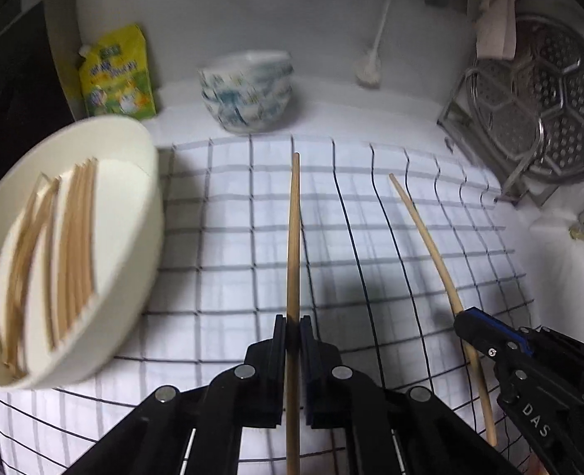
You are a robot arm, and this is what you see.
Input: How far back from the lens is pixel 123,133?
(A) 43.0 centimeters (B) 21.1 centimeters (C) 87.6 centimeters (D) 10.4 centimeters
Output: (B) 21.1 centimeters
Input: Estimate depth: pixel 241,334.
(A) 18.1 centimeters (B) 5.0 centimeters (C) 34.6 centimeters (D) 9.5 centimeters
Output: (A) 18.1 centimeters
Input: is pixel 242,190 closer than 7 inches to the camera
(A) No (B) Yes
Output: (A) No
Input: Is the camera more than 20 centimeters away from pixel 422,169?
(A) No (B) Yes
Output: (B) Yes
